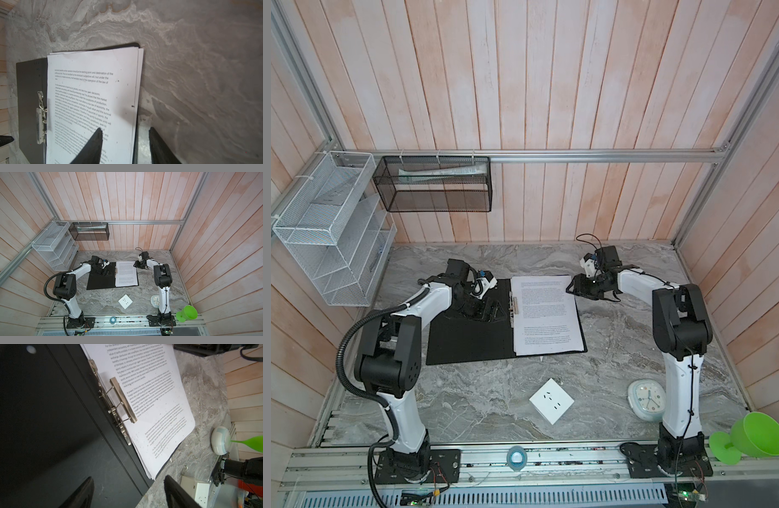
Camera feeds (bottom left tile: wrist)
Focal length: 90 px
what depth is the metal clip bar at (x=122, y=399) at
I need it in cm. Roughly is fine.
14 centimeters
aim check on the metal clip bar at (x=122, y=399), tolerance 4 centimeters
Nope
